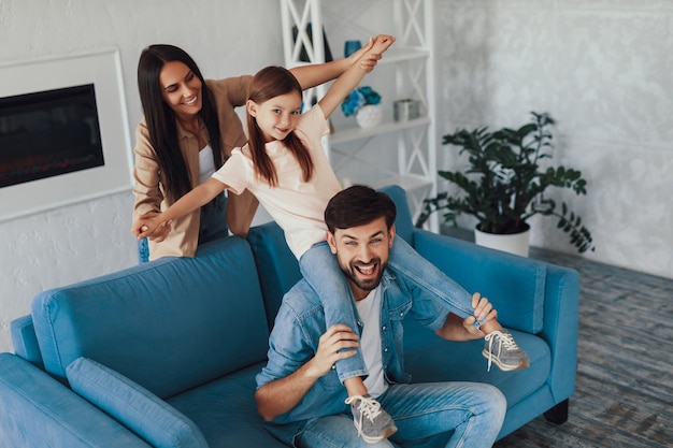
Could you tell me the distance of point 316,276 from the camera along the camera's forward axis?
2.43 meters

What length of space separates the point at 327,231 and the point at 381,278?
0.24 m

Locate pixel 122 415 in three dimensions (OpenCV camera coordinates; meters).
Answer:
(-0.54, 0.49, 2.17)

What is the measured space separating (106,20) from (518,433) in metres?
2.49

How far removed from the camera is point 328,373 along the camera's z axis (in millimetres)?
2346

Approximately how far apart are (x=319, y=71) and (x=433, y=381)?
44.1 inches

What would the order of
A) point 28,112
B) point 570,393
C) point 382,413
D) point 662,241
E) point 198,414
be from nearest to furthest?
1. point 382,413
2. point 198,414
3. point 570,393
4. point 28,112
5. point 662,241

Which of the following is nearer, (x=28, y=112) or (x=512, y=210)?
(x=28, y=112)

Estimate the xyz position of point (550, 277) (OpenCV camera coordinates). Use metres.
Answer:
(0.73, 0.18, 2.93)

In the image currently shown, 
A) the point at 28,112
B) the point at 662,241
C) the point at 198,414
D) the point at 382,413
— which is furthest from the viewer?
the point at 662,241

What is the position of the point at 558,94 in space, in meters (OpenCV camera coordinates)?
(1.19, -0.70, 4.59)

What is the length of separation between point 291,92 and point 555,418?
1534mm

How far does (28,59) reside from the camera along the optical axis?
363cm

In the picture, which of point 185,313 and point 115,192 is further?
point 115,192

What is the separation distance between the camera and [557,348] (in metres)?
2.93

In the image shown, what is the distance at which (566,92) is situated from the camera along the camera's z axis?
14.9 feet

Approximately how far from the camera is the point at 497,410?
240 cm

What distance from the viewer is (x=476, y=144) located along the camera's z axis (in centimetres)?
441

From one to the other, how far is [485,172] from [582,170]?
1.95 ft

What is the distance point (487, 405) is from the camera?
2.38 m

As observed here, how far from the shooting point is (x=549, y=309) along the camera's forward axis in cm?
293

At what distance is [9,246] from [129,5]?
1207 mm

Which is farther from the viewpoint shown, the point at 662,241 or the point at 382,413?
the point at 662,241
